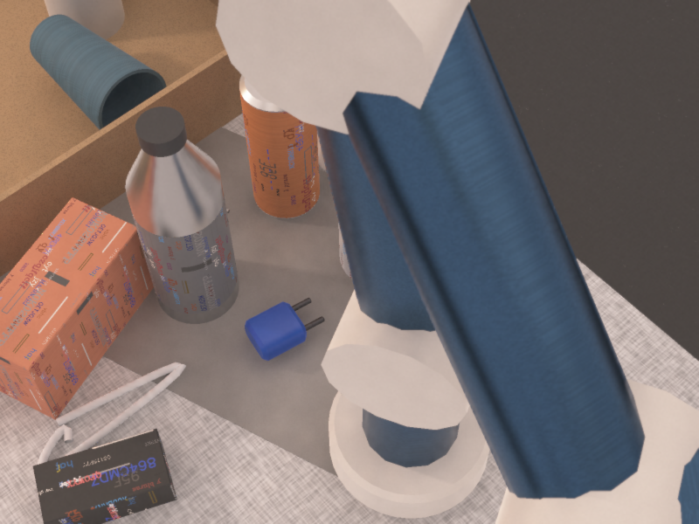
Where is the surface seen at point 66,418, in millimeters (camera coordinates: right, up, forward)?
(-198, -110, 756)

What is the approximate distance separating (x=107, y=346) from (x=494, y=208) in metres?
0.455

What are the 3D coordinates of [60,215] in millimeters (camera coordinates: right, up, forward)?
(-205, 33, 766)

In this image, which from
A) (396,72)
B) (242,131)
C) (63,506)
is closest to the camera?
(396,72)

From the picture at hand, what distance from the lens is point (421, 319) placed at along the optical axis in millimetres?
551

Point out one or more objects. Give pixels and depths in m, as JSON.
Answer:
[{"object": "box", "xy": [68, 305], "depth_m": 0.725}, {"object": "plug", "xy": [278, 329], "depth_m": 0.776}]

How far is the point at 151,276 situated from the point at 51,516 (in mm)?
181

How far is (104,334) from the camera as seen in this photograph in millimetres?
777

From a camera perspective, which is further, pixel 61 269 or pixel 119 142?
pixel 119 142

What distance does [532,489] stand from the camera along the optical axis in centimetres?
44.2

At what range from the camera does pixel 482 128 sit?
1.320 feet

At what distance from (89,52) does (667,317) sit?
3.742 ft

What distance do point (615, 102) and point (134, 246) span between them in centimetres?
138.6

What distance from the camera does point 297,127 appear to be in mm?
766

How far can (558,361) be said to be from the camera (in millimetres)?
420

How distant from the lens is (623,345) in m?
0.792

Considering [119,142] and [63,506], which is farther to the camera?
[119,142]

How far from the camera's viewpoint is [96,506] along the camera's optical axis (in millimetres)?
697
